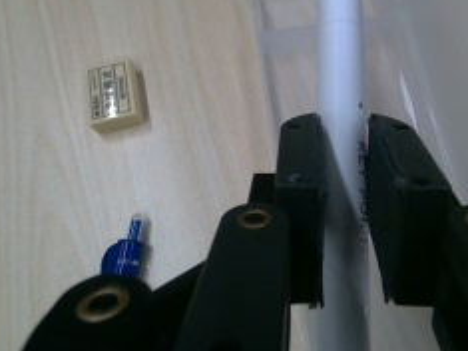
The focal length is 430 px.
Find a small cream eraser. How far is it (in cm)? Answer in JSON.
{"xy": [116, 106], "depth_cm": 20.3}
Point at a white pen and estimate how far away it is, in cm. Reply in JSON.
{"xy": [343, 316], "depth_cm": 8.2}
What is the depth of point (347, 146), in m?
0.089
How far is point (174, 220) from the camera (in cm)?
19.6
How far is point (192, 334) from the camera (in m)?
0.047
